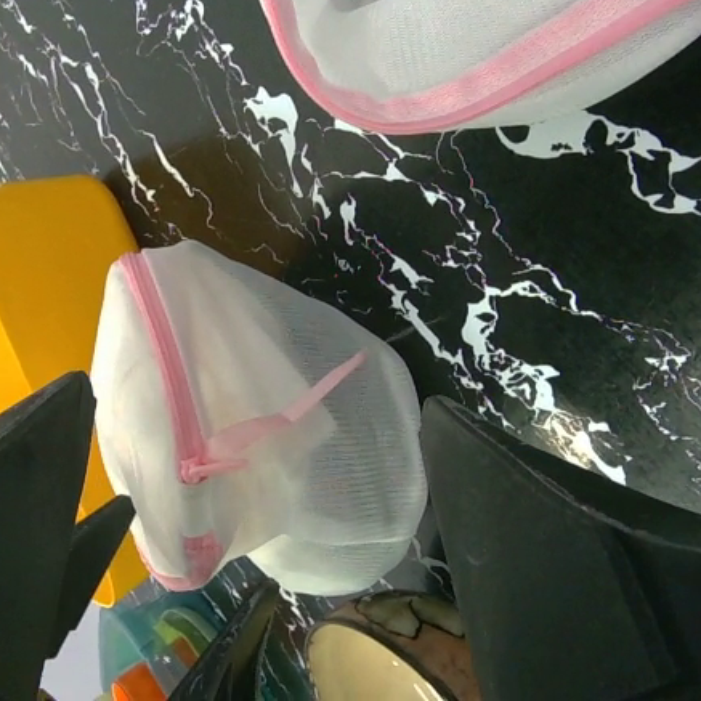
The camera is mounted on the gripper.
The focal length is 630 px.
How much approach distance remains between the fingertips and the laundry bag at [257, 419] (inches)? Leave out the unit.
1.9
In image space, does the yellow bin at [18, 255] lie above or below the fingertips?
above
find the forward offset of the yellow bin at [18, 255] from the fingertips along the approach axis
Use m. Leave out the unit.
0.209
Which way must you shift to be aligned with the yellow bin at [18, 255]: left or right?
left
